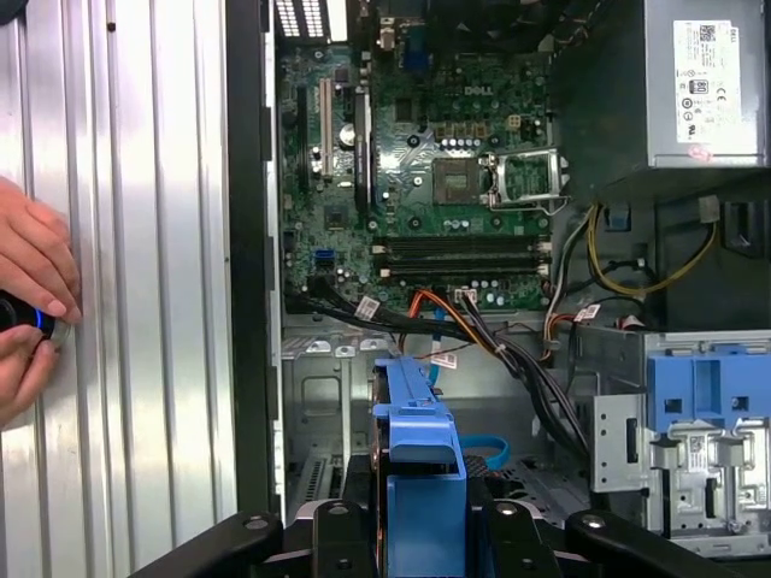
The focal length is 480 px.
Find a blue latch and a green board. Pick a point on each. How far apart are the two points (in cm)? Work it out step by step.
Blue latch: at (705, 385), depth ≈ 29.2 cm
Green board: at (446, 157), depth ≈ 43.5 cm
Gap across the image ≈ 23.0 cm
Depth gap = 43.5 − 29.2 = 14.3 cm
Total distance = √(gap across the image² + depth gap²) = √(23.0² + 14.3²) = 27.1 cm
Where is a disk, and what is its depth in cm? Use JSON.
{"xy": [423, 446], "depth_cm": 12.8}
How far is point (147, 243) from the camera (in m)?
0.444
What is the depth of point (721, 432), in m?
0.298
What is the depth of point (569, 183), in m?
0.413
